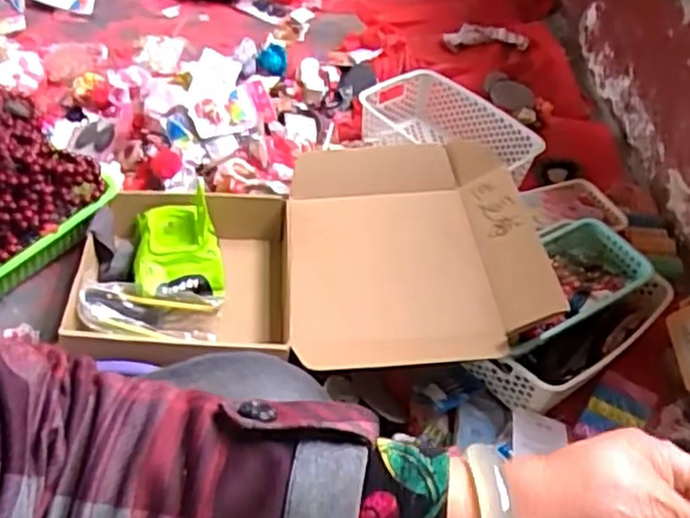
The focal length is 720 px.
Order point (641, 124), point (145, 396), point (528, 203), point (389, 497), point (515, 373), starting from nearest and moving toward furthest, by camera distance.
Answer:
point (389, 497)
point (145, 396)
point (515, 373)
point (528, 203)
point (641, 124)

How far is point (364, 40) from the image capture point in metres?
1.54

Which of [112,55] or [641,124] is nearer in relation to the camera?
[641,124]

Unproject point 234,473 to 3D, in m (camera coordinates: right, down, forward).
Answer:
(-0.046, 0.089, 0.300)

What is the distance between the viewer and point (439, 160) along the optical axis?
1.08 metres

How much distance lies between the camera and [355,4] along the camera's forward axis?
1738 millimetres

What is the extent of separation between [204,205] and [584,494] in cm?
88.0

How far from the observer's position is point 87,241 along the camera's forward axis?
1.02 meters

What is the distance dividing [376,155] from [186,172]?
1.105ft

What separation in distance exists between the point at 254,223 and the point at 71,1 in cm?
101.5

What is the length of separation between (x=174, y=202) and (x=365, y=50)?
61.5 centimetres

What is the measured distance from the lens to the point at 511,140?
127.5 cm

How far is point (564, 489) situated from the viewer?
0.927 ft

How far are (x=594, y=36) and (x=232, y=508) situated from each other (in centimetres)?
141.0

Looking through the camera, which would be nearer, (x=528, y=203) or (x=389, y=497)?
(x=389, y=497)

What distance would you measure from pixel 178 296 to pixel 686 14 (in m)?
0.91

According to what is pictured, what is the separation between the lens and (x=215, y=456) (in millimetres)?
306

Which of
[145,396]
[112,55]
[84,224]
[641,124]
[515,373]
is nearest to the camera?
[145,396]

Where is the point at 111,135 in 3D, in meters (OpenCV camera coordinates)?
(-0.402, -0.213, 1.250)

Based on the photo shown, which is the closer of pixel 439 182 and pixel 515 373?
pixel 515 373

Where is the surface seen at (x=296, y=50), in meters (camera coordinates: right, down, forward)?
(-0.109, -0.466, 1.619)

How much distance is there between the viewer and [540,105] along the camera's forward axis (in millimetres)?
1413

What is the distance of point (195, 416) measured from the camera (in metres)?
0.32
